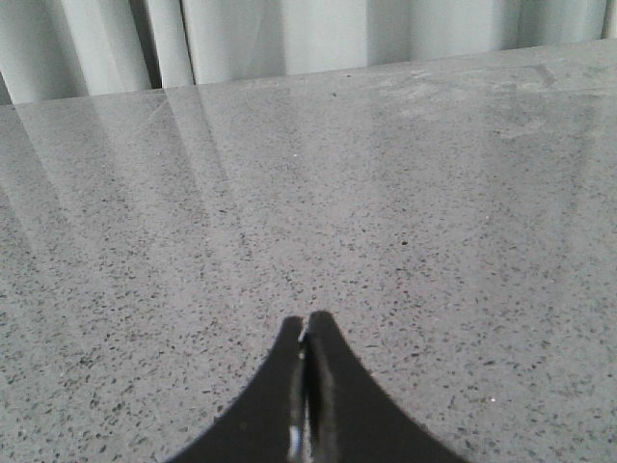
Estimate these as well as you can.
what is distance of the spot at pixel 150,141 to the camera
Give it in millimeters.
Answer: 462 mm
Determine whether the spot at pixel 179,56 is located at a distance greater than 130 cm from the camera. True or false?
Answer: false
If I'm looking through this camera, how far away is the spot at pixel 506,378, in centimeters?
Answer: 18.0 cm
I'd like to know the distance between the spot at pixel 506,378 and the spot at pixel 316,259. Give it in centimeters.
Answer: 11.2 cm
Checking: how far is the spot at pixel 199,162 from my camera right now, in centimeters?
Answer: 40.1 cm
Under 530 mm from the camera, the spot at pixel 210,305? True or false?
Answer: true
